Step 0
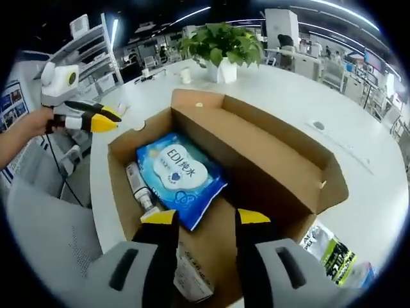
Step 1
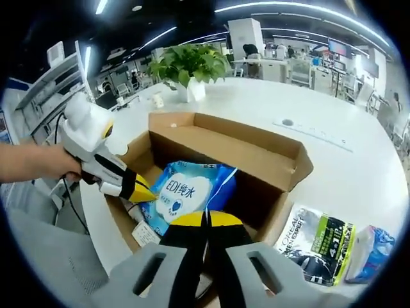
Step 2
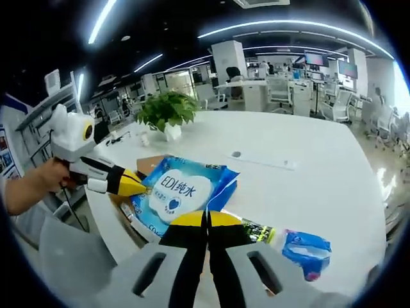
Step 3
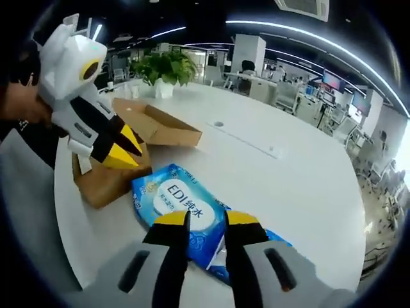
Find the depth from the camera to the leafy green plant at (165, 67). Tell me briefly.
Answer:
About 58.4 cm.
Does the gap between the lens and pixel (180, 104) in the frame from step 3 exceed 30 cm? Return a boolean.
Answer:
True
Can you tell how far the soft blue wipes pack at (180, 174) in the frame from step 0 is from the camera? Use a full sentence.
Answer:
The soft blue wipes pack at (180, 174) in the frame from step 0 sits about 21.3 cm away.
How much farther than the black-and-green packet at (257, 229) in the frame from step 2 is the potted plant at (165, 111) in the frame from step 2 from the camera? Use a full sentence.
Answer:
The potted plant at (165, 111) in the frame from step 2 is farther by 42.2 cm.
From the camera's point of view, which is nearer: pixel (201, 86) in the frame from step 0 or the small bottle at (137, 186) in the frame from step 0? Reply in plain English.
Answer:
Closer: the small bottle at (137, 186) in the frame from step 0
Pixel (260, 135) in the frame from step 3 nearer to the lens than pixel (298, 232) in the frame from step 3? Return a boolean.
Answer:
False
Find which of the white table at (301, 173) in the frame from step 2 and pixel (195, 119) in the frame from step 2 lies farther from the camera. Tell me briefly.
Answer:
Pixel (195, 119) in the frame from step 2 lies farther out.
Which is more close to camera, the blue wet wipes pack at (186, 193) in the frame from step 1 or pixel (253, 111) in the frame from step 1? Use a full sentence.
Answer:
That's the blue wet wipes pack at (186, 193) in the frame from step 1.
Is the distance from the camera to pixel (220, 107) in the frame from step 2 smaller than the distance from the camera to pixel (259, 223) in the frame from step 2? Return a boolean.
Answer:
False
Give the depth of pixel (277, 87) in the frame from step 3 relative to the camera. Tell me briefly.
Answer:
Estimated at 244.7 cm.
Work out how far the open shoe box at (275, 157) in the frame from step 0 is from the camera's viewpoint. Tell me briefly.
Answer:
Looks like 16.8 cm.
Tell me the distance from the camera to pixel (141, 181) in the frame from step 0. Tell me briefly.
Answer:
It's 21.5 cm away.
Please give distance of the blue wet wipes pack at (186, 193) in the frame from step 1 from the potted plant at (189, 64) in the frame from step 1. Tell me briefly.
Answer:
My estimate is 52.9 cm.
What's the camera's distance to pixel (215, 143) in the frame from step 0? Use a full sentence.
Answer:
Pixel (215, 143) in the frame from step 0 sits about 18.5 cm away.
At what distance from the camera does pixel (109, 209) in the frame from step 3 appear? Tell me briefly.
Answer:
About 19.7 cm from the camera.
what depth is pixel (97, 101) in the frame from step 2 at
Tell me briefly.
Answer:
That's 446.6 cm.
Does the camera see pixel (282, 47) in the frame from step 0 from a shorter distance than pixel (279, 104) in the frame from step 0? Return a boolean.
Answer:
False
